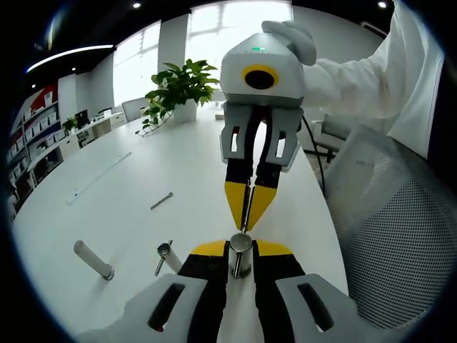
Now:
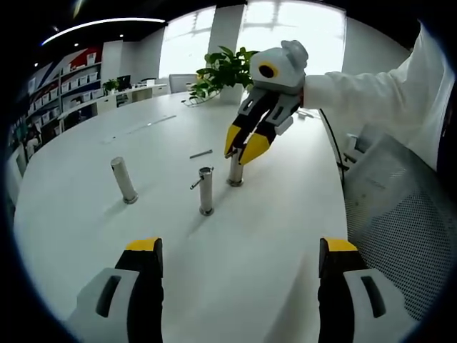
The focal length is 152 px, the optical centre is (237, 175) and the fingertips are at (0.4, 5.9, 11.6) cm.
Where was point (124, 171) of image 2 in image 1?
[88, 252]
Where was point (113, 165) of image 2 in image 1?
[76, 251]
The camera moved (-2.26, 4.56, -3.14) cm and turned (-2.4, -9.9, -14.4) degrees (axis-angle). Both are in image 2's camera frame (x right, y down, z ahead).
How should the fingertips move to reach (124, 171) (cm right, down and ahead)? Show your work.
Same point in image 1: (88, 252)
Lens distortion: too large to triangulate
Depth ≈ 15.0 cm
Right of the camera ≈ -14.2 cm
Down from the camera ≈ -0.5 cm
Offset = (right, down, depth) - fingertips = (-14.2, -0.5, 15.0) - (0.4, 5.9, 11.6) = (-14.6, -6.4, 3.4) cm
Would the fingertips close on that exact spot? no
